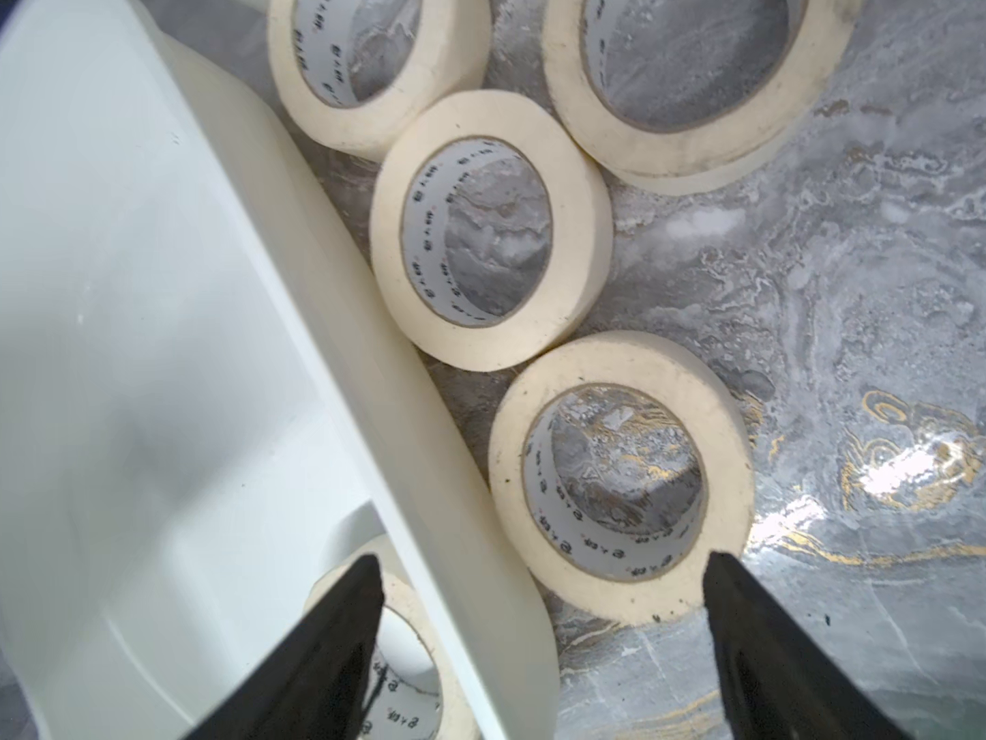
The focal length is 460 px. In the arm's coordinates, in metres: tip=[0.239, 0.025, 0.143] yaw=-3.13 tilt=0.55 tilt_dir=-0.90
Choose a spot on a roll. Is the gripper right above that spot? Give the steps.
Roll: at (621, 576)
Spot straight below the gripper: (650, 421)
Offset right in the image ≈ -0.007 m
Offset up in the image ≈ -0.056 m
Image right, in the arm's axes = (cos(yaw), sin(yaw)) = (cos(-3.13), sin(-3.13)) = (-1.000, -0.012)
Image up, in the arm's axes = (-sin(yaw), cos(yaw)) = (0.012, -1.000)
Move = offset right × image right + offset up × image up = -0.007 × (-1.000, -0.012) + (-0.056) × (0.012, -1.000) = (0.006, 0.056) m
Target = tip + move = (0.239, 0.025) + (0.006, 0.056) = (0.245, 0.081) m
Length of the move = √(0.006² + 0.056²) = 0.056 m
Lined up (within 0.02 m)? 0.056 ≥ 0.02, so no
